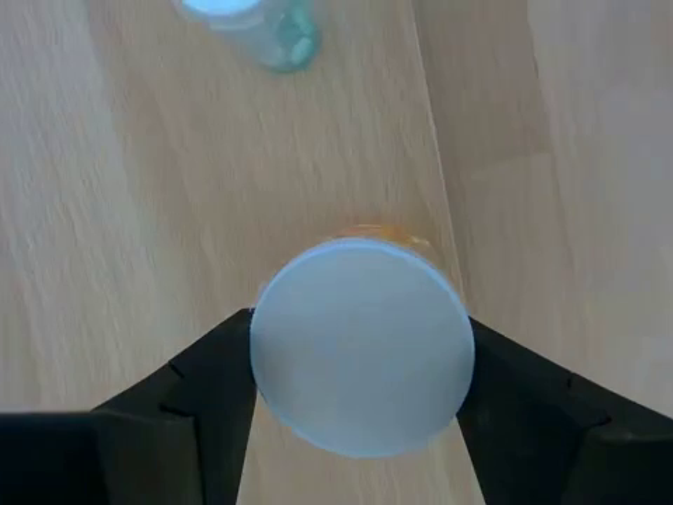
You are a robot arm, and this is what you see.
Q: closer one? pixel <637, 413> / pixel <389, 107>
A: Pixel <637, 413>
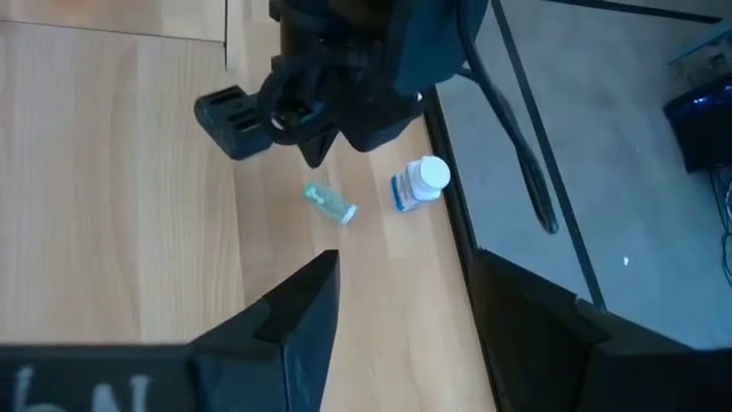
Q: closer one? pixel <17, 322> / pixel <674, 207>
A: Pixel <17, 322>
